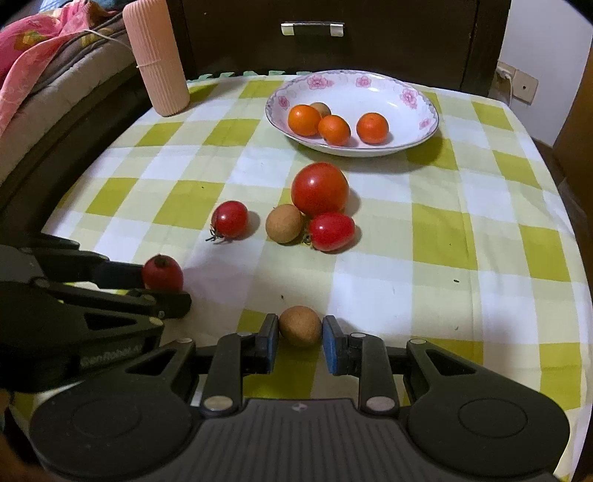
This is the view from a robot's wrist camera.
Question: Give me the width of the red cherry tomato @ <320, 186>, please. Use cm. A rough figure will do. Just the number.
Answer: 4

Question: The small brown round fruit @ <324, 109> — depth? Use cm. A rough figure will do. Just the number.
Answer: 26

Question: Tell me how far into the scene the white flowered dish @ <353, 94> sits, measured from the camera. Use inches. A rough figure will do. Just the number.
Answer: 12

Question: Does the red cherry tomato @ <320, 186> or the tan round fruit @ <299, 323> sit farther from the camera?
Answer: red cherry tomato

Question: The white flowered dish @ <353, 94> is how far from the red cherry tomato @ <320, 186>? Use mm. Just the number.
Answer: 199

